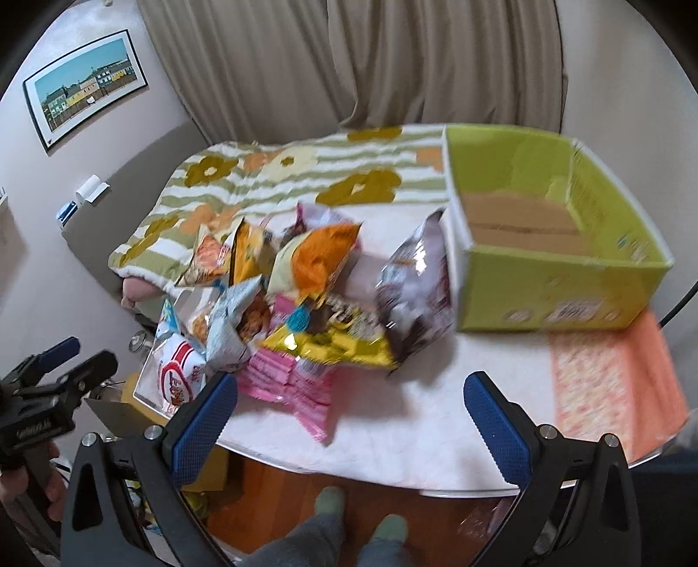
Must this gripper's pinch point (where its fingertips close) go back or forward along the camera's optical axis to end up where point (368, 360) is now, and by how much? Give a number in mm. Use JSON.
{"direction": "forward", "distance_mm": 46}

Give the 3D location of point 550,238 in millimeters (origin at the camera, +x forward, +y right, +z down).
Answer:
(310, 302, -90)

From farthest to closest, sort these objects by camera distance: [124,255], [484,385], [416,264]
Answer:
[124,255], [416,264], [484,385]

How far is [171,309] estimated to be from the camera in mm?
266

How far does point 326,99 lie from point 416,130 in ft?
1.73

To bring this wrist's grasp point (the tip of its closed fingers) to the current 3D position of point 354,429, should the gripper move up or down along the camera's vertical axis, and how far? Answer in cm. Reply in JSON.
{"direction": "down", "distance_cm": 8.6}

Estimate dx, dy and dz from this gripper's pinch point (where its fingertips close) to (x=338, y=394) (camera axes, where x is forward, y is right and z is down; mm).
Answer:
(123, -11, 58)

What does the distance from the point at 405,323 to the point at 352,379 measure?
98 mm

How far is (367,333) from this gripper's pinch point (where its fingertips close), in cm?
6.4

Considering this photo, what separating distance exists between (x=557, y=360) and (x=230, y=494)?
126.8 cm

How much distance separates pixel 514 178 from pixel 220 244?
48.9 cm

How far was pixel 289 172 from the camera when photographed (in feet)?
3.36

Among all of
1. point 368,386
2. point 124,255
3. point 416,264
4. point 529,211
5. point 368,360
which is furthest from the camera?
point 124,255

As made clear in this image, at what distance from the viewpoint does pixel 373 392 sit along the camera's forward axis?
24.7 cm

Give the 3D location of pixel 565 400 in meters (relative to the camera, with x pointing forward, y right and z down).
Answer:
(0.187, 0.215, 0.101)

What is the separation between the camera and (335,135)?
1.18 metres

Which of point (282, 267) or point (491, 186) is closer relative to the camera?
point (282, 267)

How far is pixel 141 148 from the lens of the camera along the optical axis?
94.2 cm

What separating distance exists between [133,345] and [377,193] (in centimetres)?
129.2

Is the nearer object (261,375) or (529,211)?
(261,375)

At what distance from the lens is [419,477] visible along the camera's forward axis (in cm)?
19.1

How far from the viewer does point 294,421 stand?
0.803ft

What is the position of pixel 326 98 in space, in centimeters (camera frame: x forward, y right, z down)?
(114.2, -11.9, -107.5)

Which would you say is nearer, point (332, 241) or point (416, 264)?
point (416, 264)

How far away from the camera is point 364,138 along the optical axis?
1.09 meters

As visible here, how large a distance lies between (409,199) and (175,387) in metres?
0.78

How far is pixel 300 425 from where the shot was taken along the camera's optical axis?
241 millimetres
